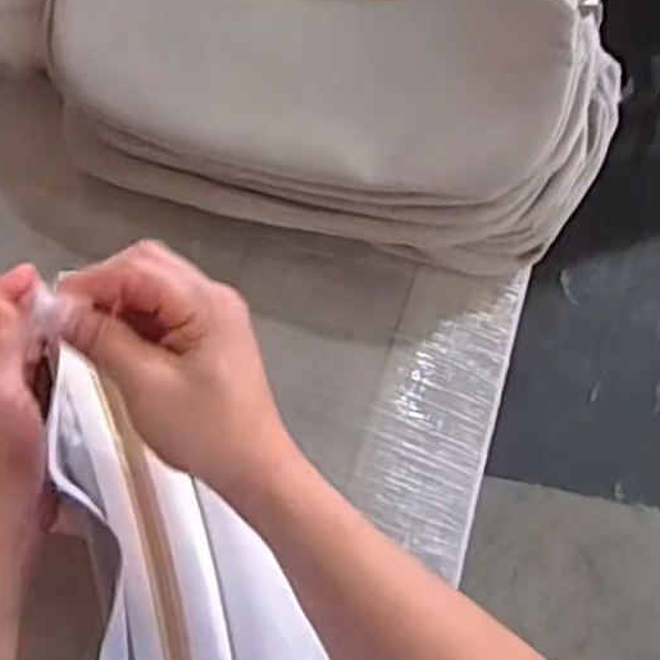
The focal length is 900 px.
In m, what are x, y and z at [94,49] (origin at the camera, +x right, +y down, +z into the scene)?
(-0.203, -0.240, 0.791)

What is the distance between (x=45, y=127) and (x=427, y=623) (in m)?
0.68

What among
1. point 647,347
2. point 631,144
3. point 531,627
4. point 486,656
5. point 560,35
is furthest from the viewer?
point 631,144

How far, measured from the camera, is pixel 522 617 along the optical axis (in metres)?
1.43

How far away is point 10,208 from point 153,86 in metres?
0.20

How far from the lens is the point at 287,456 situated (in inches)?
17.18

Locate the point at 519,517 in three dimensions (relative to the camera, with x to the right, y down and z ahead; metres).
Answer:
(0.313, 0.311, 1.469)

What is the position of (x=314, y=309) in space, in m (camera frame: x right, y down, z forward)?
(-0.014, -0.017, 0.816)

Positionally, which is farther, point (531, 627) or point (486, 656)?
point (531, 627)

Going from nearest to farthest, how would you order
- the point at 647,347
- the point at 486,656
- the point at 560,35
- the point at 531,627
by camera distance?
the point at 486,656
the point at 560,35
the point at 531,627
the point at 647,347

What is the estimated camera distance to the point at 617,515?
145.5 cm

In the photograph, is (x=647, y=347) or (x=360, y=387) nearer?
(x=360, y=387)

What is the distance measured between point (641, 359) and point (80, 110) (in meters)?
1.09

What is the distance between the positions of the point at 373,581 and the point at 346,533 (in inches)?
1.02

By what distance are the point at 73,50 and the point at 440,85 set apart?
12.74 inches

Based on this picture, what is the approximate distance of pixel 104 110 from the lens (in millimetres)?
804

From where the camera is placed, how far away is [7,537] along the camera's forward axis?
18.79 inches

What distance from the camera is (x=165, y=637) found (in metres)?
0.52

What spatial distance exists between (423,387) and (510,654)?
0.39m

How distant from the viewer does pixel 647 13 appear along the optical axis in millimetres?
1583

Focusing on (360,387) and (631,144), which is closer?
(360,387)

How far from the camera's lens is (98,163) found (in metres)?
0.85

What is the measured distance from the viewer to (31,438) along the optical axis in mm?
496
